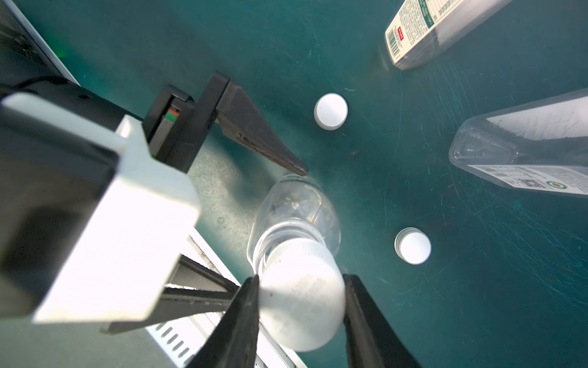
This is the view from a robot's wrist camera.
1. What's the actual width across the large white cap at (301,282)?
about 0.034 metres
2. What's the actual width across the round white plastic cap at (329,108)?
about 0.040 metres
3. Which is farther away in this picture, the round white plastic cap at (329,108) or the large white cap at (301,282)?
the round white plastic cap
